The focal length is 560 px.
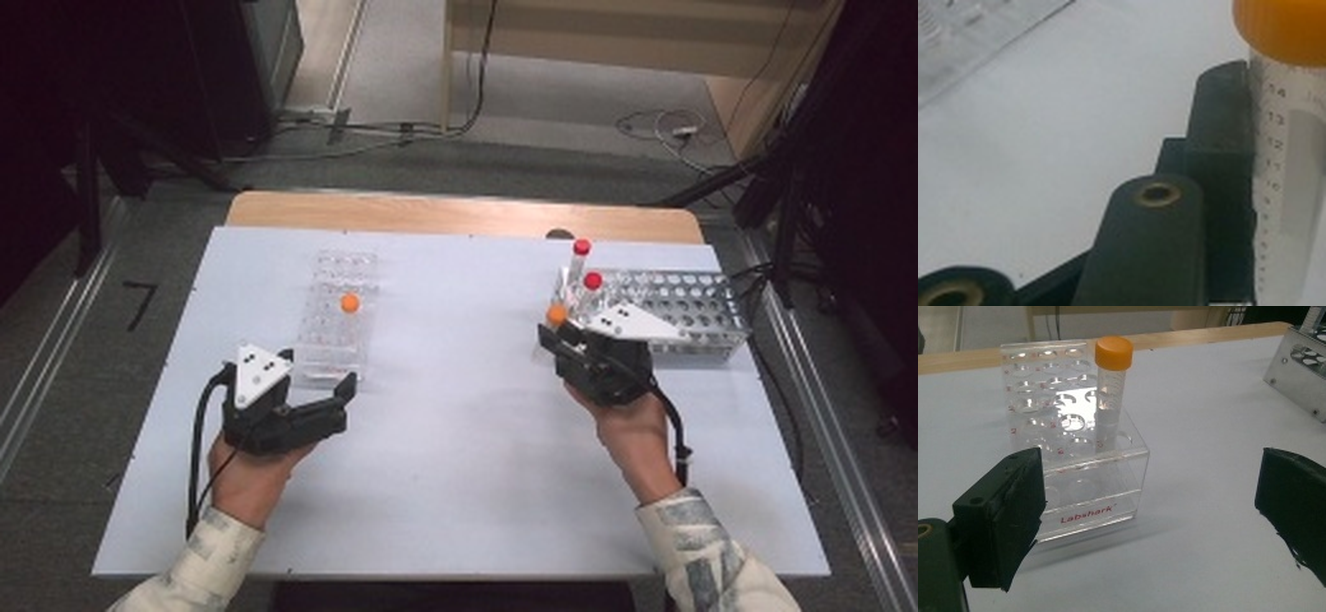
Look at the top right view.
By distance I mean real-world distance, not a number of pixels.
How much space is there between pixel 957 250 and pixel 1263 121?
199mm

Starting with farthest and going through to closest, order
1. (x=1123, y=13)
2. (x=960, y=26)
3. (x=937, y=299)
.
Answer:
(x=1123, y=13)
(x=960, y=26)
(x=937, y=299)

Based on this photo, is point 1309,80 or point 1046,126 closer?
point 1309,80

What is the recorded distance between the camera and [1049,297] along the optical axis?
7.6cm

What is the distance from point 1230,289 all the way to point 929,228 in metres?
0.21

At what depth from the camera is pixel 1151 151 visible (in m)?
0.27

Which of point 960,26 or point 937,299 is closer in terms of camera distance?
point 937,299

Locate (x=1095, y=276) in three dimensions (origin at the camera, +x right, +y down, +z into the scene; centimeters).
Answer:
(-0.2, 1.3, 6.3)

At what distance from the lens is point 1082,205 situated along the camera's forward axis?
0.26 m

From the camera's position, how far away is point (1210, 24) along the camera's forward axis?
0.33m

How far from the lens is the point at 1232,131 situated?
3.16 inches

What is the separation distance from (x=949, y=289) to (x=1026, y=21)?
29.7cm

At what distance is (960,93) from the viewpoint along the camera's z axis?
32.1 cm

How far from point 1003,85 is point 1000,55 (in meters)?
0.03

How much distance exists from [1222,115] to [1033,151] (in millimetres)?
208

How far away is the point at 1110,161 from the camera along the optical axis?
10.71 inches

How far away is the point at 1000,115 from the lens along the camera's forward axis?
0.30 meters

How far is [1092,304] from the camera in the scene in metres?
0.06

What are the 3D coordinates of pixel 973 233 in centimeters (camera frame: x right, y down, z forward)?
(-6.1, 3.4, 26.1)

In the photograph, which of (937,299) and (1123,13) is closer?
(937,299)

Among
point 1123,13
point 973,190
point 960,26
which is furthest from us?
point 1123,13

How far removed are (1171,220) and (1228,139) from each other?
0.054ft

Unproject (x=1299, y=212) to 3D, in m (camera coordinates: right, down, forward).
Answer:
(0.032, 0.011, 0.098)
